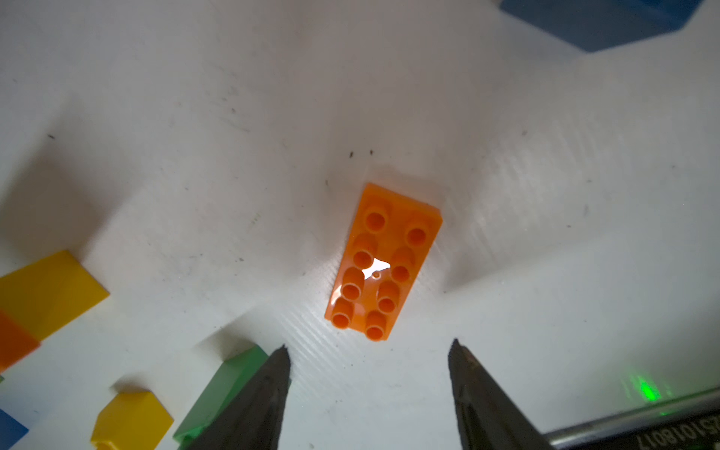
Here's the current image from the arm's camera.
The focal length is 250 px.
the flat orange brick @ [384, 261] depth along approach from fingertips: 2.8 centimeters
